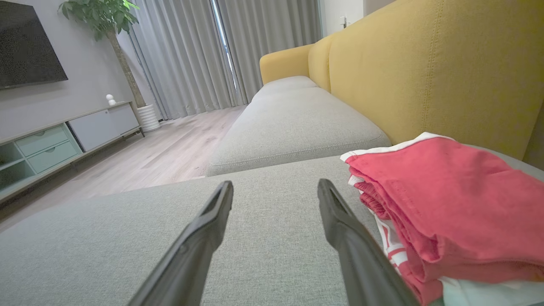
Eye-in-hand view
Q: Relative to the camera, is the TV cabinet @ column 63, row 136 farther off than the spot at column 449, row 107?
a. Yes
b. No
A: a.
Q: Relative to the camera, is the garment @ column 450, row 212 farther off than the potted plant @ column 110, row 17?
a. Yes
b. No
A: b.
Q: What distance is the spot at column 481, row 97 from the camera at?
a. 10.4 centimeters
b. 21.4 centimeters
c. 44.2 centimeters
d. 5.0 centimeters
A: c.
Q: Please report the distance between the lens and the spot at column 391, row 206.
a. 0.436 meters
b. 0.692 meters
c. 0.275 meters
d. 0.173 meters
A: d.
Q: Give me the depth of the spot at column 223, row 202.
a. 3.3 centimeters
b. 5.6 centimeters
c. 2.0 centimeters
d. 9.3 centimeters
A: d.
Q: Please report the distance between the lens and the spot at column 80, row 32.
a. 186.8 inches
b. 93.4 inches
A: b.
